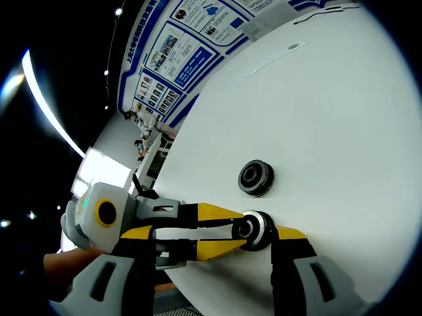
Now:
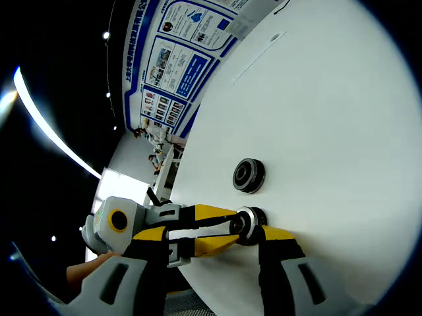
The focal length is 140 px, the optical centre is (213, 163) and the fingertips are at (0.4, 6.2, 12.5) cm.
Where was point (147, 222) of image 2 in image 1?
[137, 216]
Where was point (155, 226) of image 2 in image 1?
[146, 223]
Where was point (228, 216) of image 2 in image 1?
[235, 219]
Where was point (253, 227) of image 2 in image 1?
[262, 232]
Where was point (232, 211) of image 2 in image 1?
[239, 214]
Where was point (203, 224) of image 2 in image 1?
[204, 224]
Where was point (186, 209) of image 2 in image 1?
[186, 207]
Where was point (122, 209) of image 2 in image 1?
[111, 200]
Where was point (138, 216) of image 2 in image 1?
[128, 208]
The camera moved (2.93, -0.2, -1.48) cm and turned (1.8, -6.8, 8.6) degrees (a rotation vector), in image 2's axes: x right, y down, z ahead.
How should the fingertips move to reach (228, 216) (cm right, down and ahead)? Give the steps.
In image 1: (235, 219)
Lens distortion: small
Without the rotation = (235, 219) rotated by (-1.8, 6.8, -8.6) degrees = (262, 221)
Shift in x = 262 - 228 = 34 px
Pixels from centre = 262 - 213 = 49 px
Depth = (focal length * move right - pixels from centre * move ahead) / shift = (140 * 2.93 - 49 * (-1.48)) / 34 = (410.2 - (-72.52)) / 34 = 482.72 / 34 = 14.2 cm
Right of the camera: about 1.6 cm
Down from the camera: about 5.8 cm
From the fingertips = (right, down, depth) - fingertips = (1.6, 5.8, 14.2) - (0.4, 6.2, 12.5) = (1.2, -0.4, 1.7) cm
Between the fingers? no
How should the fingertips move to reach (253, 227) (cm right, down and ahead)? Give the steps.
In image 1: (262, 232)
Lens distortion: too large to triangulate
Estimated depth: about 11.8 cm
Right of the camera: about 3.7 cm
Down from the camera: about 6.1 cm
From the fingertips = (right, down, depth) - fingertips = (3.7, 6.1, 11.8) - (0.4, 6.2, 12.5) = (3.3, -0.1, -0.7) cm
Between the fingers? maybe
